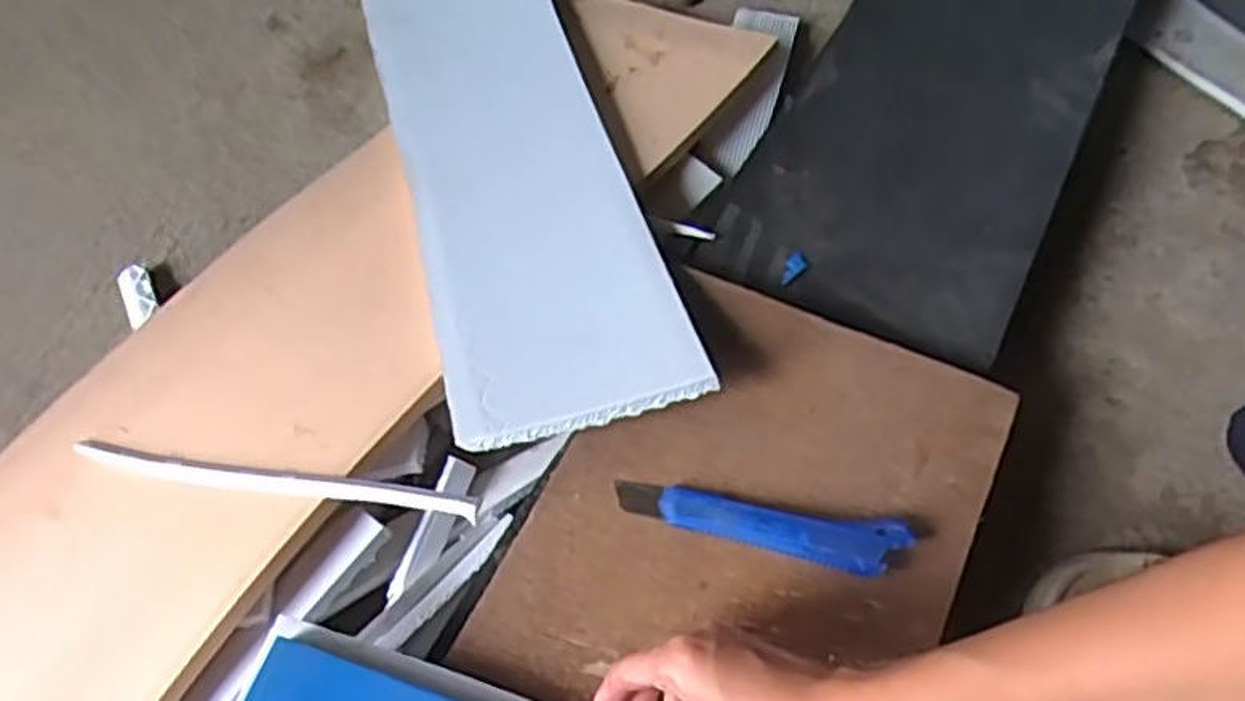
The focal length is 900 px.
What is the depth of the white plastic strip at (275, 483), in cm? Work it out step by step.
Opposite edges: (78, 453), (479, 510)
Real span parallel to the image plane: about 23.6 cm
Span in pixels = sqrt((479 - 78)^2 + (510 - 453)^2) = 405 px
Depth = focal length * real span / span in pixels = 900 * 23.6 / 405 = 52.4 cm
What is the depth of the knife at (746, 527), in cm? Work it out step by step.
Opposite edges: (618, 500), (910, 546)
Real span parallel to the image plane: about 16.3 cm
Span in pixels = sqrt((910 - 618)^2 + (546 - 500)^2) = 296 px
Depth = focal length * real span / span in pixels = 900 * 16.3 / 296 = 49.6 cm
